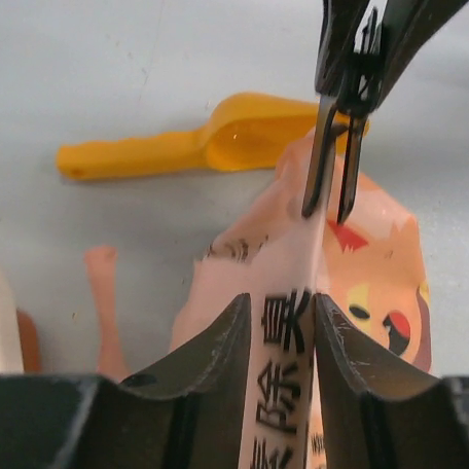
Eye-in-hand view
### Sideways, where's the yellow scoop compared to the fingertips?
A) left by 2.3 cm B) right by 2.3 cm
A)

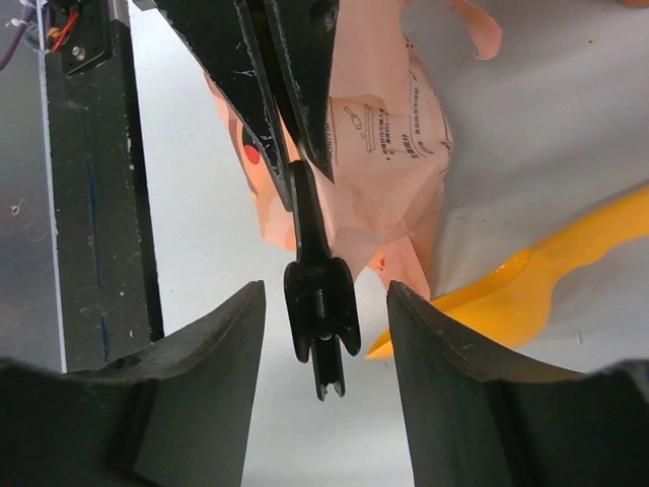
### Sideways, where's the yellow scoop compared to the fingertips?
A) right by 9.9 cm B) left by 9.9 cm
A)

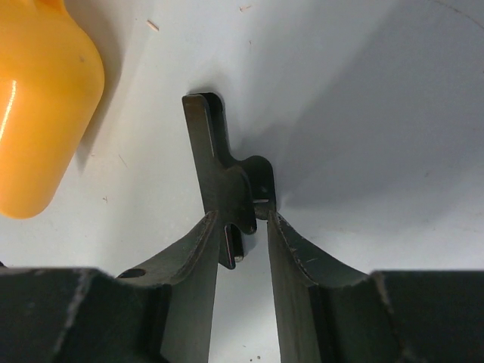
### Sideways, where's the yellow scoop compared to the fingertips?
A) right by 8.4 cm B) left by 8.4 cm
B)

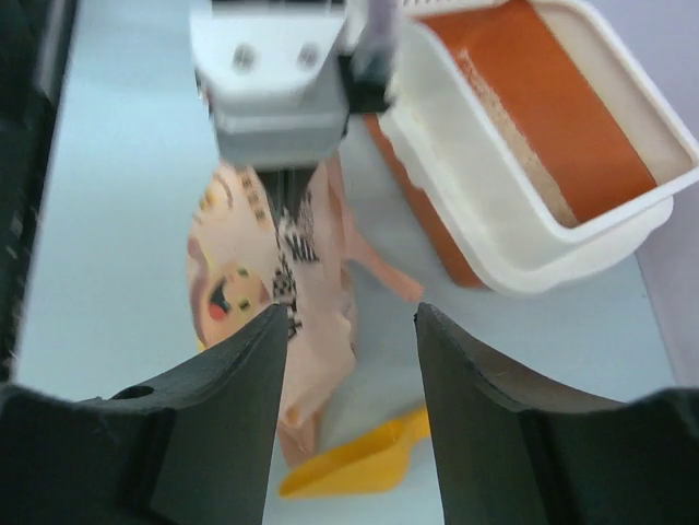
### Sideways, where's the pink-beige printed bag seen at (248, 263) compared to the fingertips?
A) right by 7.7 cm B) left by 7.7 cm
B)

